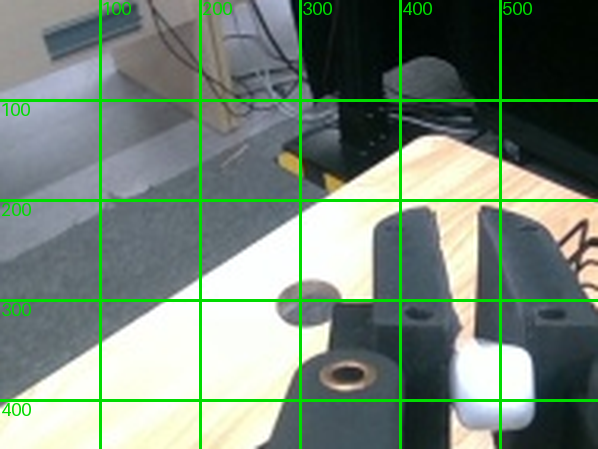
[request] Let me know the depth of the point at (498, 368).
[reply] about 0.08 m
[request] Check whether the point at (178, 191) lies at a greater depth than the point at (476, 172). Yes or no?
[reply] yes
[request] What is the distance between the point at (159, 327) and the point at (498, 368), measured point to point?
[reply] about 0.47 m
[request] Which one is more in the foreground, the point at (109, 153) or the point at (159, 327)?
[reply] the point at (159, 327)
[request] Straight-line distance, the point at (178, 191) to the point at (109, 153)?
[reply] about 0.28 m
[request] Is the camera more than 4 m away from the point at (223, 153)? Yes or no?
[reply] no
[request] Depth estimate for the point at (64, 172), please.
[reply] about 1.81 m
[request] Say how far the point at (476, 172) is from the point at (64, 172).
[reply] about 1.40 m
